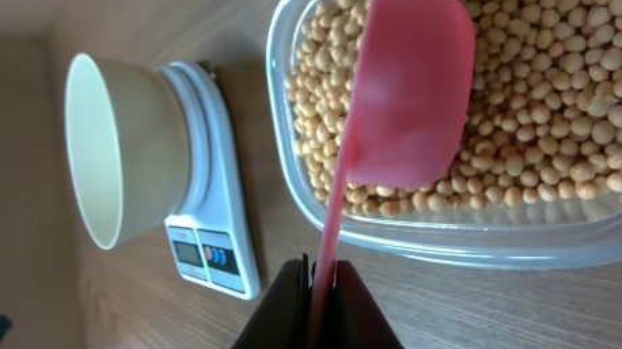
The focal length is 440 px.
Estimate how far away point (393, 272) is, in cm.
26.0
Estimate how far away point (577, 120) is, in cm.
14.1
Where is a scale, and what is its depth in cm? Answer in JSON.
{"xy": [208, 234], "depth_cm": 39.9}
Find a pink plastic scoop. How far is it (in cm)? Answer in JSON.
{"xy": [413, 74], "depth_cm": 13.0}
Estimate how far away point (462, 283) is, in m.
0.225
